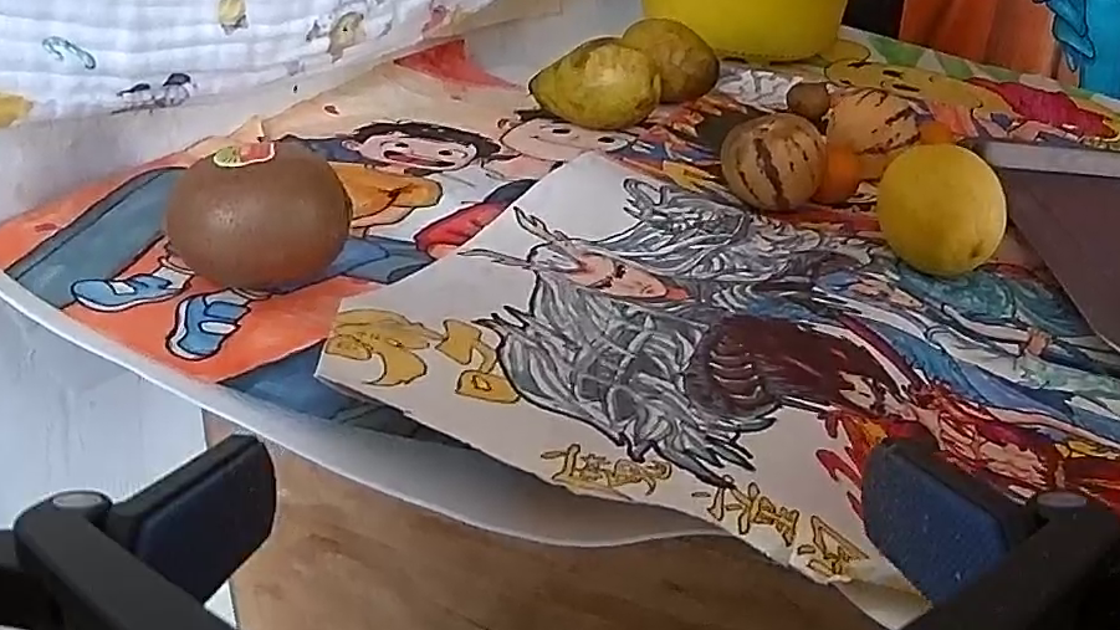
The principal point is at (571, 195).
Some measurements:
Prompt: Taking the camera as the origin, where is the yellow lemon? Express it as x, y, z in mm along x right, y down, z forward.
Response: (153, -4, 356)

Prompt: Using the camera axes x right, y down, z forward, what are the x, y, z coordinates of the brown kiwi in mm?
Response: (-100, 0, 285)

